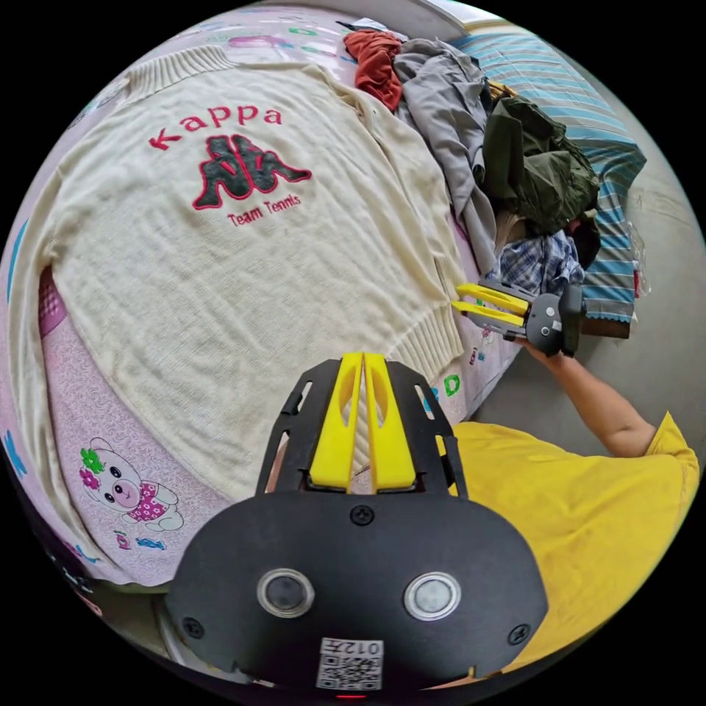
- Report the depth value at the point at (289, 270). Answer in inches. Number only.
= 8.5
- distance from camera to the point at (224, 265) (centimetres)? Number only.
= 17.2
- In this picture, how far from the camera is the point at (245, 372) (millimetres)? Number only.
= 199
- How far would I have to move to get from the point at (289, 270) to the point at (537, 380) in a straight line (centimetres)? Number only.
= 271.9
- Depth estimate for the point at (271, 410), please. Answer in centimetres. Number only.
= 21.9
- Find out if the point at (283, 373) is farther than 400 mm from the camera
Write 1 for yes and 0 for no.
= 0
